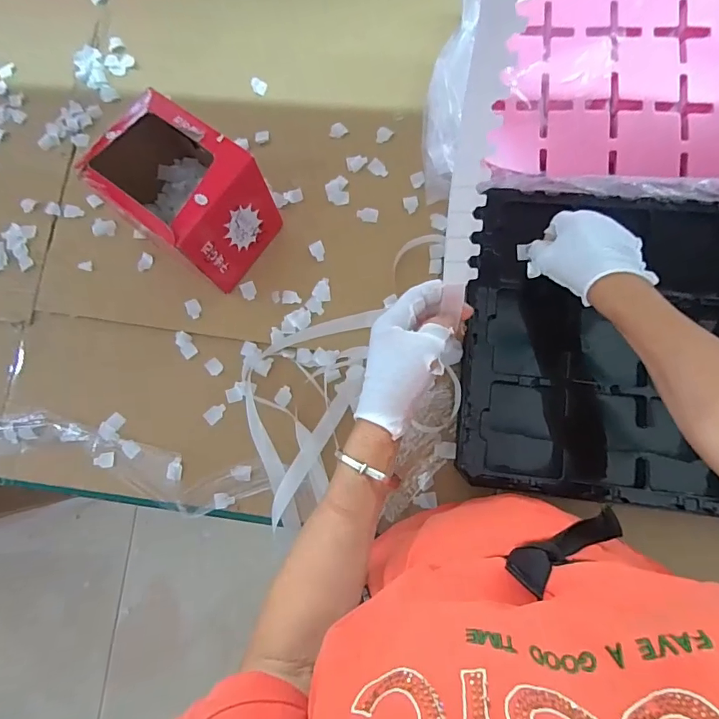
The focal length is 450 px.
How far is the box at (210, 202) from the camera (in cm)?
52.5
